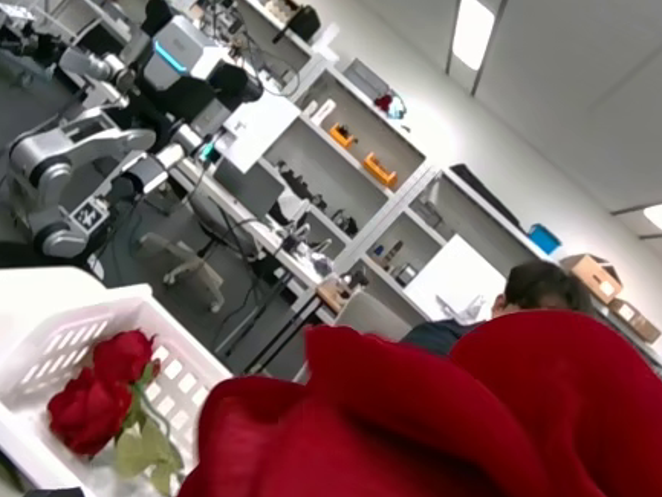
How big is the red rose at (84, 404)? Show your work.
Actual size: about 7.3 cm
Edges: (65, 385), (115, 435)
Size in pixels = sqrt((115 - 65)^2 + (435 - 385)^2) = 71 px
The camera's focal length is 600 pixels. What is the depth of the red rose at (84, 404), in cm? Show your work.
Depth = focal length * actual size / size in pixels = 600 * 7.3 / 71 = 61.7 cm
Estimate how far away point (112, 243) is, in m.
3.543
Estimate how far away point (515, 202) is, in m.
5.677
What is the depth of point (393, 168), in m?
5.828
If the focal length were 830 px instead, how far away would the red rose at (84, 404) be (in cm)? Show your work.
Depth = focal length * actual size / size in pixels = 830 * 7.3 / 71 = 85.3 cm
